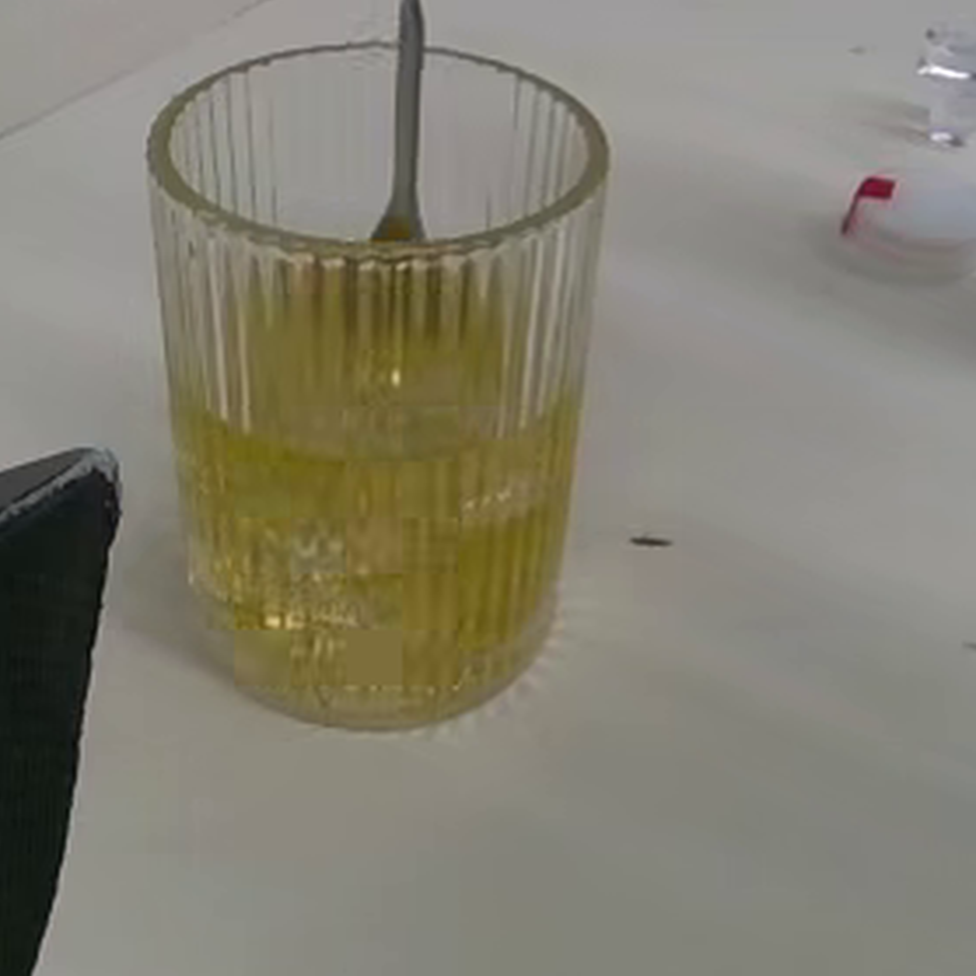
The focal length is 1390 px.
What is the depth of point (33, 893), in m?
0.080
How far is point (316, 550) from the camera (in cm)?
21.8
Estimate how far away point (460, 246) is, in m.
0.191
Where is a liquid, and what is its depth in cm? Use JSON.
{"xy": [376, 526], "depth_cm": 21.3}
